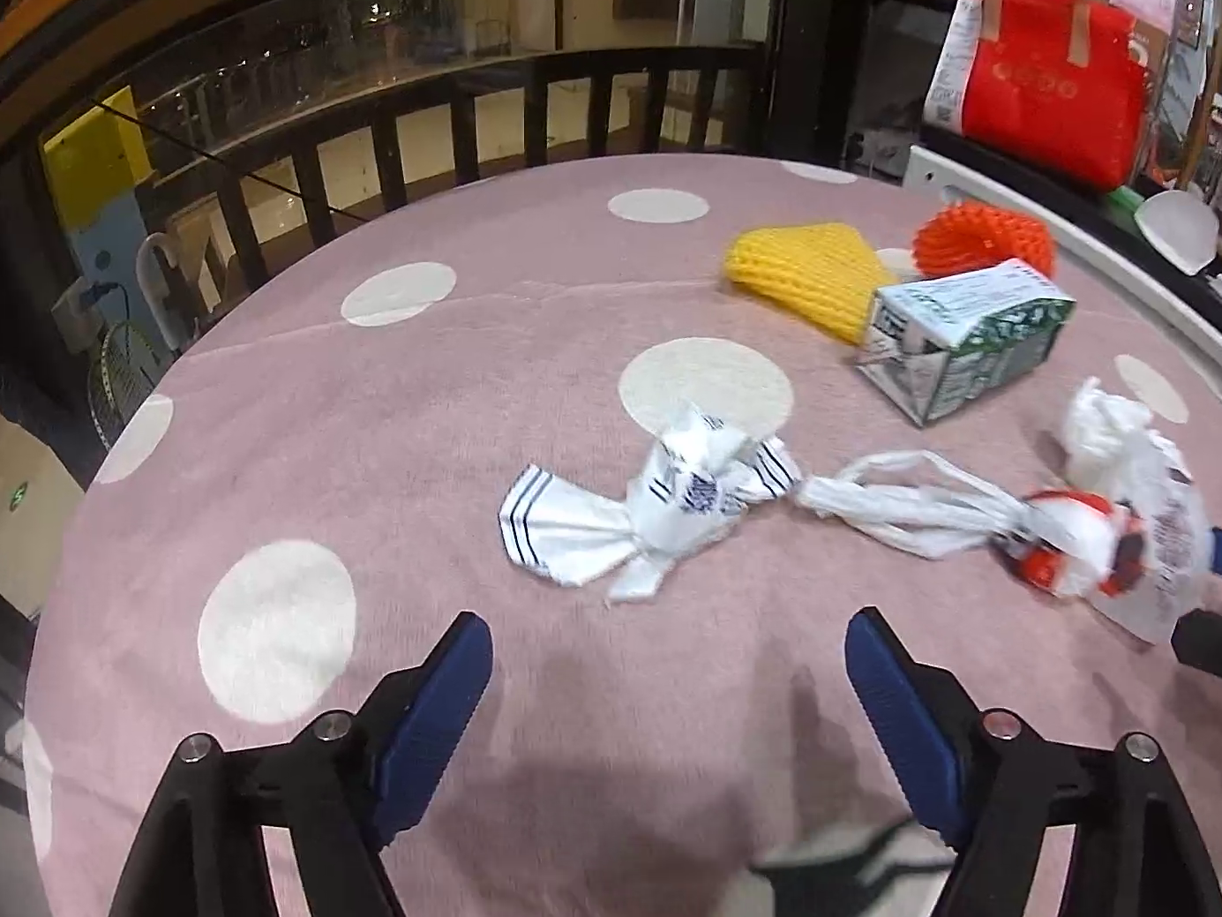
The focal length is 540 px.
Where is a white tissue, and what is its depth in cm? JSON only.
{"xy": [705, 472], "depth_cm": 15.2}
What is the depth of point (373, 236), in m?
0.32
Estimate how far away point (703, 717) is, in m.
0.13
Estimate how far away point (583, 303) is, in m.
0.26
